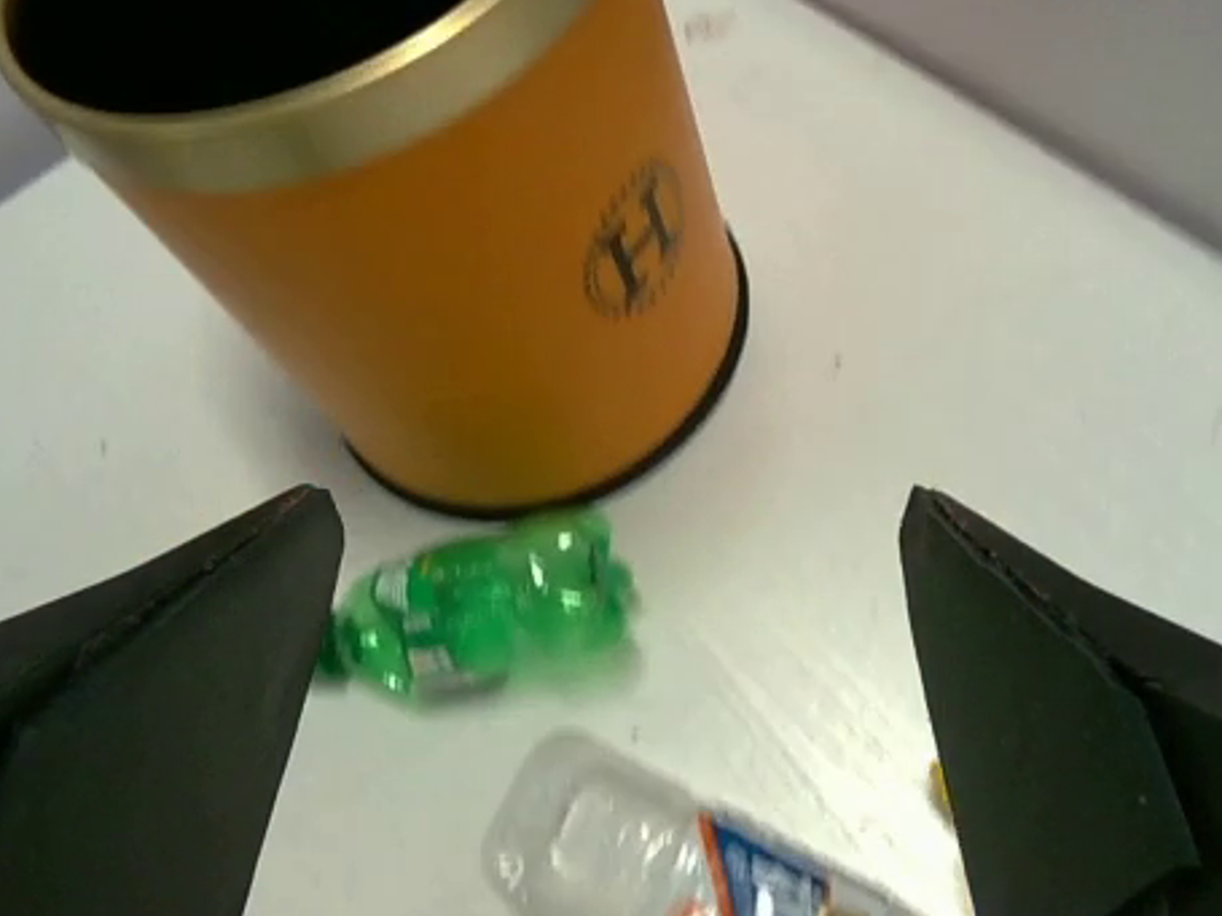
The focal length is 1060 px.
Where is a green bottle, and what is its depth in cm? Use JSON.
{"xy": [439, 621], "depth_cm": 43.3}
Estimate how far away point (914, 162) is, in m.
0.572
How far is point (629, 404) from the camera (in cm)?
47.0
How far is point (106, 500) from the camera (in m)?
0.571
